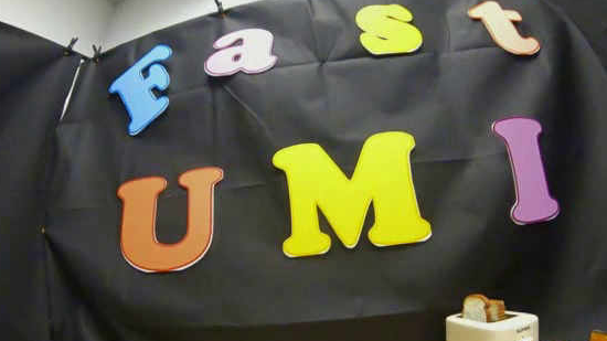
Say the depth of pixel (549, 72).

About 75.8 centimetres

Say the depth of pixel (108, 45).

About 123.2 centimetres

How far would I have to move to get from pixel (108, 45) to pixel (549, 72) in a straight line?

About 153.9 centimetres

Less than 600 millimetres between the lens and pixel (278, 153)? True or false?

False

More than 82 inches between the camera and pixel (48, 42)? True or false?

False

